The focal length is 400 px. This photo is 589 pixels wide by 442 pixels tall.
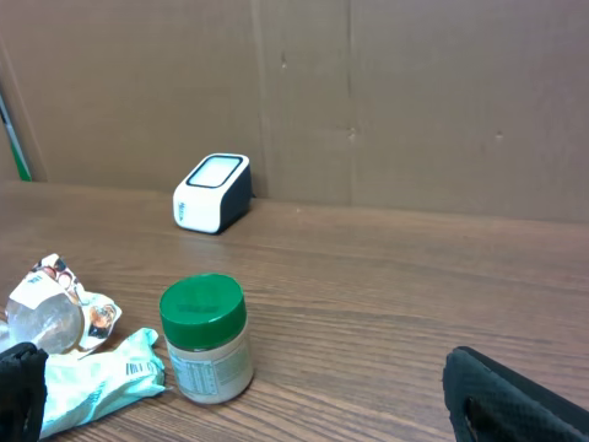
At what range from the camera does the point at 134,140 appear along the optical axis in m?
0.775

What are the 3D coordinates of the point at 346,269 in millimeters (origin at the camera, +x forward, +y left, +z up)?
(484, -61, -58)

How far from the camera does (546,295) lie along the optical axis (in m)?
0.424

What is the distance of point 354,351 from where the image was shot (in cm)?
36.1

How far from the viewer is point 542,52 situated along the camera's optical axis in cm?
49.7

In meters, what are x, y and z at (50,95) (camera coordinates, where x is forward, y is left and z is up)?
(0.814, 0.531, 0.275)

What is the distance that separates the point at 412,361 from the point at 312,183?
37.3 centimetres

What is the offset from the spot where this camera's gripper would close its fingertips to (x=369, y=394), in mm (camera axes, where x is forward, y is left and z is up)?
(225, -68, -102)

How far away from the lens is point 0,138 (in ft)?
3.140

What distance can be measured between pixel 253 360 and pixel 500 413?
11.69 inches

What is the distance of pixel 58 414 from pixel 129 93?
2.014 ft

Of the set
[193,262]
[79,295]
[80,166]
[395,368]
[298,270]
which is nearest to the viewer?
[395,368]

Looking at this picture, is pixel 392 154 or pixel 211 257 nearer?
pixel 211 257

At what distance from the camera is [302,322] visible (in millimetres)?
400

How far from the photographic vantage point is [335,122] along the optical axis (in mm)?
612

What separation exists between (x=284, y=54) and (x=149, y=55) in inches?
10.26

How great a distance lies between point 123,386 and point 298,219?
0.377 metres

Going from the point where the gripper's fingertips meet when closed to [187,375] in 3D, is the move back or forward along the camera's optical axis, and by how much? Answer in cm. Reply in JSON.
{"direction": "forward", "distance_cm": 20.3}

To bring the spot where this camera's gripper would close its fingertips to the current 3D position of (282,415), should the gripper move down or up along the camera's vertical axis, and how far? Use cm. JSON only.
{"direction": "down", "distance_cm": 11.4}

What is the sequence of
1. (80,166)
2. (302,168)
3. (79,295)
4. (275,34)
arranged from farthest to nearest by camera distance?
(80,166) > (302,168) > (275,34) > (79,295)

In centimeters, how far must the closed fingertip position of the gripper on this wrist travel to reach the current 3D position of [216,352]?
20.9

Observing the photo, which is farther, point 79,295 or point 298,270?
point 298,270

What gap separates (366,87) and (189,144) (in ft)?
1.097

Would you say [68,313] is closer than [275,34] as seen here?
Yes

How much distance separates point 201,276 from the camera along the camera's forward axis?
0.328 meters

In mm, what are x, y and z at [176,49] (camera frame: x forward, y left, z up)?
(658, 202, 292)

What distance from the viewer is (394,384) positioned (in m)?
0.327
